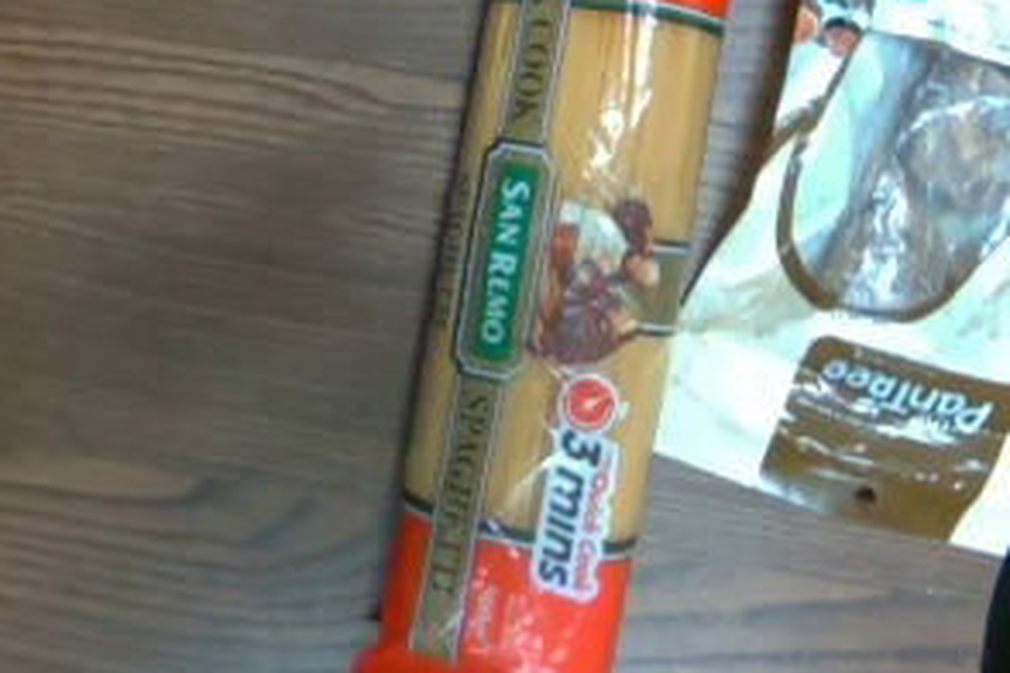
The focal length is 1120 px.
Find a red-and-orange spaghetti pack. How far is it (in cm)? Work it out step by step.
Position in the image: (558, 300)
Endpoints: (444, 249), (680, 293)
Size in the image = √((680 - 444)² + (293 - 249)²) = 240 px
True size ≈ 8.1 cm
Distance from the camera = focal length × true size / size in the image = 1120 × 8.1 / 240 = 37.8 cm
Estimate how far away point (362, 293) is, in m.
0.41
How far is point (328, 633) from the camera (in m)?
0.42
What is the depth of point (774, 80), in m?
0.40
